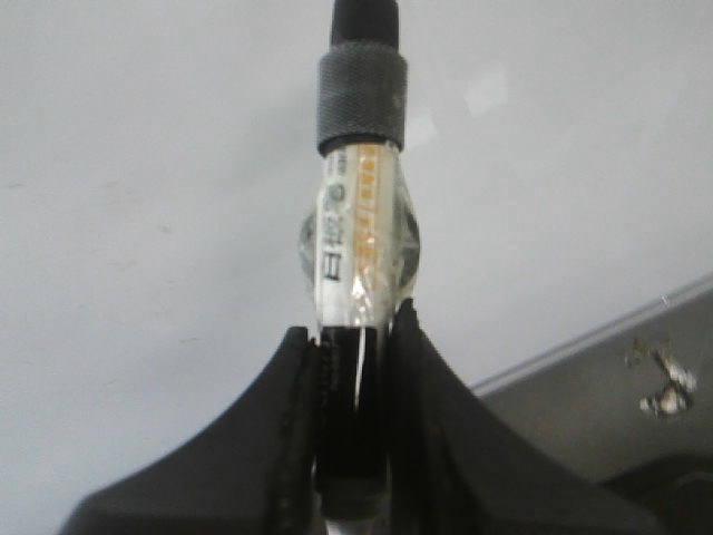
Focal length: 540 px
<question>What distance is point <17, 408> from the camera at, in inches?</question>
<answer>10.7 inches.</answer>
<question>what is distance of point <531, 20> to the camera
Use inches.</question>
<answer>8.3 inches.</answer>
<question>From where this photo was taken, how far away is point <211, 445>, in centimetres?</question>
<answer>7.3 centimetres.</answer>
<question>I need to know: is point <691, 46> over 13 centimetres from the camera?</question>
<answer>Yes.</answer>
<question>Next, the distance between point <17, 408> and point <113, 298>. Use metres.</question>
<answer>0.088 metres.</answer>
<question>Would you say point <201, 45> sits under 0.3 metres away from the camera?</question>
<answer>Yes.</answer>
